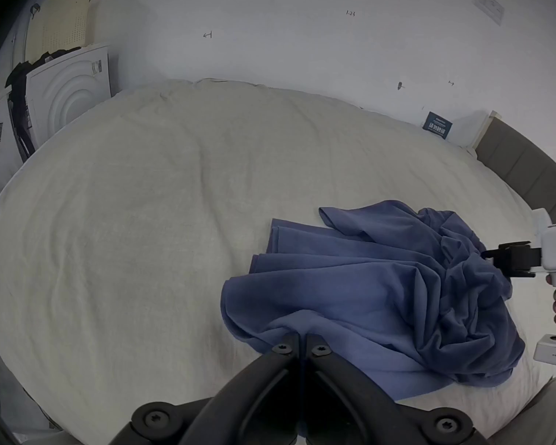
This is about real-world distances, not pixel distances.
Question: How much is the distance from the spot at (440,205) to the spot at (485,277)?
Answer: roughly 23.8 centimetres

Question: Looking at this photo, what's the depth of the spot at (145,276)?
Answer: roughly 17.9 centimetres

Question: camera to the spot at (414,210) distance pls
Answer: roughly 30.4 centimetres

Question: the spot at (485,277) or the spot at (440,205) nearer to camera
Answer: the spot at (485,277)

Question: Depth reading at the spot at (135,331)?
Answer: roughly 14.1 centimetres

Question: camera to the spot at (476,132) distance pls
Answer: roughly 79.7 centimetres

